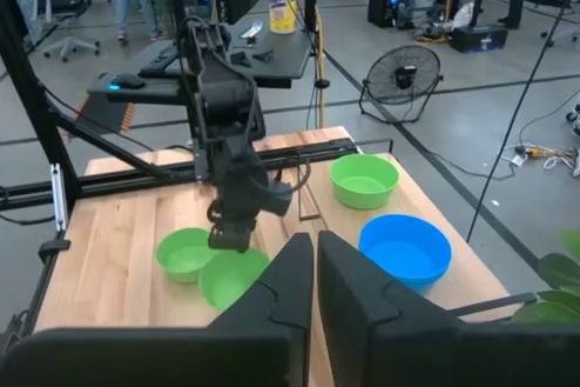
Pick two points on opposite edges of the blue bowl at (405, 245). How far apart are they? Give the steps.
True size ≈ 11.8 cm
Edge pixels: (370, 222), (444, 271)
Size in the image = sqrt((444 - 370)^2 + (271 - 222)^2) = 89 px
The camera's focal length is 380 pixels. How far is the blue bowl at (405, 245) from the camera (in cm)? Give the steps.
Depth = focal length * true size / size in the image = 380 * 11.8 / 89 = 50.4 cm
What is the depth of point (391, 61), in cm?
276.6
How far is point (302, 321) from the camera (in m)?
0.059
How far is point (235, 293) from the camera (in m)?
0.674
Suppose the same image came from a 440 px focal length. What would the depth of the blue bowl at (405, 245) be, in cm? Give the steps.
Depth = focal length * true size / size in the image = 440 * 11.8 / 89 = 58.3 cm
